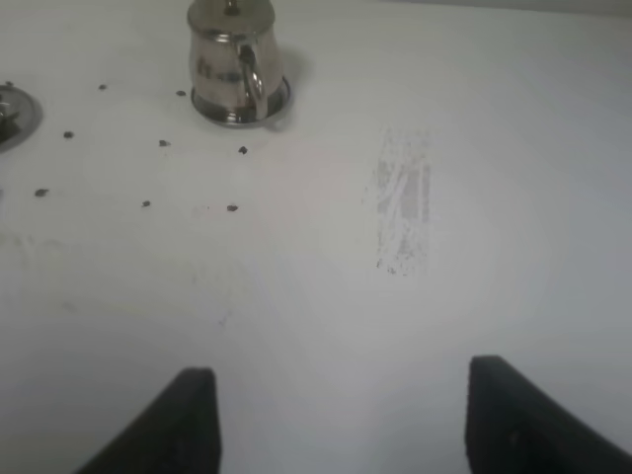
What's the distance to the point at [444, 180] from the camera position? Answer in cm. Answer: Looks like 51.3 centimetres.
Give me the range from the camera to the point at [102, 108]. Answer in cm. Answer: Its depth is about 54.5 centimetres.
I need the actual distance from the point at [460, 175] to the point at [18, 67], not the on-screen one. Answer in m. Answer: 0.423 metres
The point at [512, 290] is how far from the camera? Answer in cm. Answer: The depth is 44.5 centimetres.
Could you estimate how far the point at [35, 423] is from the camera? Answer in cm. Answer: Maybe 36.7 centimetres.
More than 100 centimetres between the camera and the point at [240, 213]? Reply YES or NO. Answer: NO
